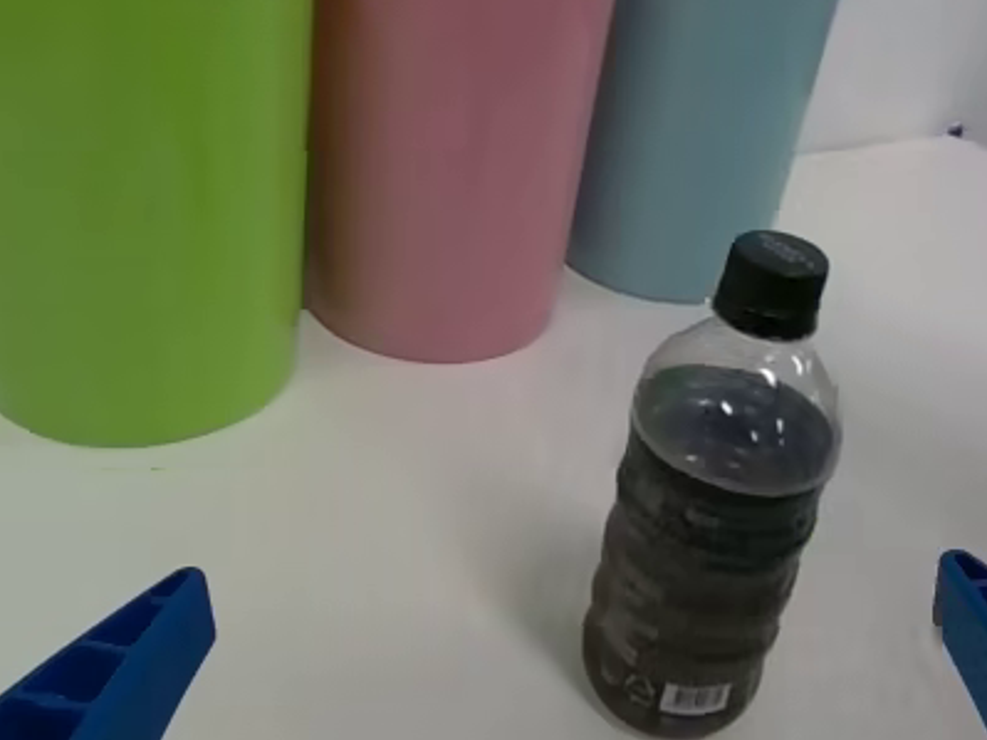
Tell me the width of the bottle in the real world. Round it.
7 cm
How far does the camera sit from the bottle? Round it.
30 cm
